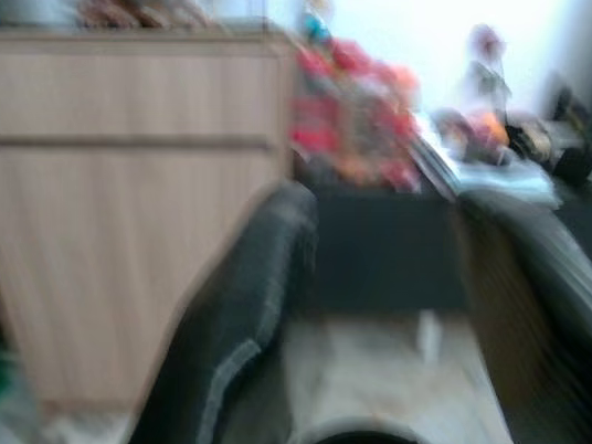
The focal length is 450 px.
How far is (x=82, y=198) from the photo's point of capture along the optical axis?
83.6 cm

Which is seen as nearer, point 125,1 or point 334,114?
point 125,1

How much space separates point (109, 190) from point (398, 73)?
68.6 centimetres

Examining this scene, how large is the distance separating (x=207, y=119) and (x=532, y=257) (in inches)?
29.16

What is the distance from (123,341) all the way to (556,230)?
1.011 m

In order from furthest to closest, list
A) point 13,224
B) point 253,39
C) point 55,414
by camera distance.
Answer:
point 55,414 → point 13,224 → point 253,39

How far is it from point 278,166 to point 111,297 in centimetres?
44.0

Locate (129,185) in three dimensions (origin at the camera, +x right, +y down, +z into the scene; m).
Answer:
(-0.297, -0.067, 0.820)

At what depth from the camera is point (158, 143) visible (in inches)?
30.87

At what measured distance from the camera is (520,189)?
0.887 m

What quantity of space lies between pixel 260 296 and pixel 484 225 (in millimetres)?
43

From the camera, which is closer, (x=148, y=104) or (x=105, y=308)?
(x=148, y=104)

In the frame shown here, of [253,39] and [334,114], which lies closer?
[253,39]

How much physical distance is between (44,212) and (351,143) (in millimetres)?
639

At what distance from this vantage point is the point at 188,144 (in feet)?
2.563

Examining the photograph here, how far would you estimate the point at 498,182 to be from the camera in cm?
89.2

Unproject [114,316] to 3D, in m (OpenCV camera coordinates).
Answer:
(-0.368, 0.191, 0.937)

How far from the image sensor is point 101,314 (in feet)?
3.068

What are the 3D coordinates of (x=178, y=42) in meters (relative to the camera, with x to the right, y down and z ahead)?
(-0.186, -0.285, 0.715)

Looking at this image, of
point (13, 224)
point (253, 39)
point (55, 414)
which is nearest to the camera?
point (253, 39)

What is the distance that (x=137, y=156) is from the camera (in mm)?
796

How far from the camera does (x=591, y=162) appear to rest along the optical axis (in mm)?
947

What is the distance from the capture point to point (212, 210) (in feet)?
2.728
